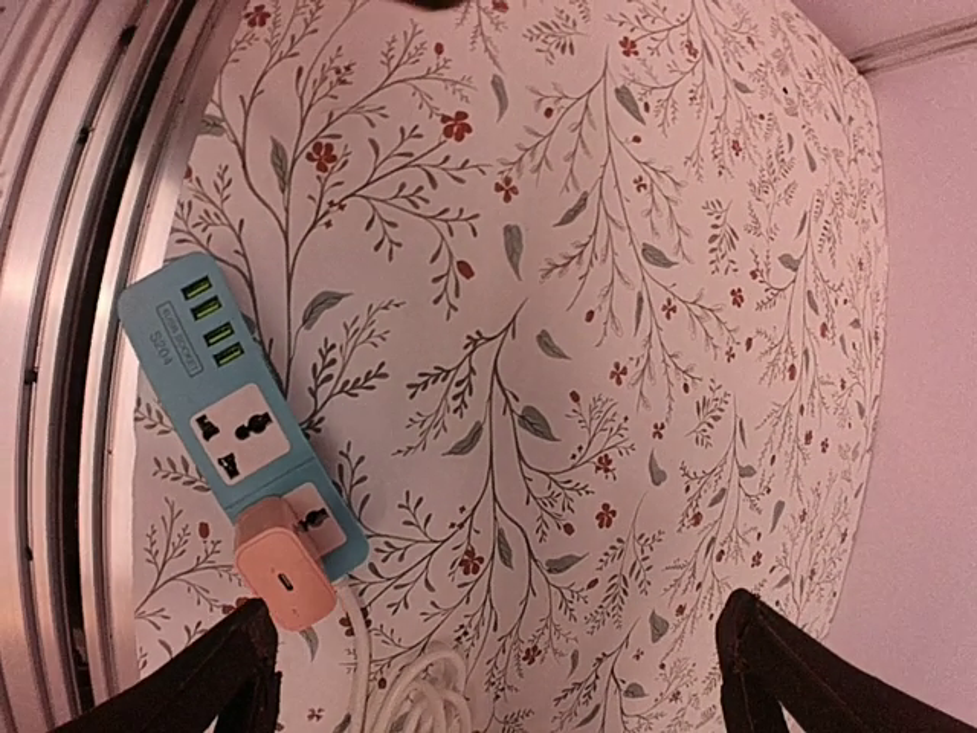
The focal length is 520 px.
Looking at this frame, should the TCP go left to align with the blue power strip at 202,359? Return JSON.
=> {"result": true}
What's the z-distance of the plug at 277,561 from the camera? [inches] Return JSON.
=> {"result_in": 6.7}
The gripper needs to line up with the plug at 277,561; what side-to-side move does that take? [inches] Return JSON. Positive means right.
=> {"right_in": -3.1}
In this picture, how far from the camera is the blue power strip? [inches] Return JSON.
=> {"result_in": 7.6}
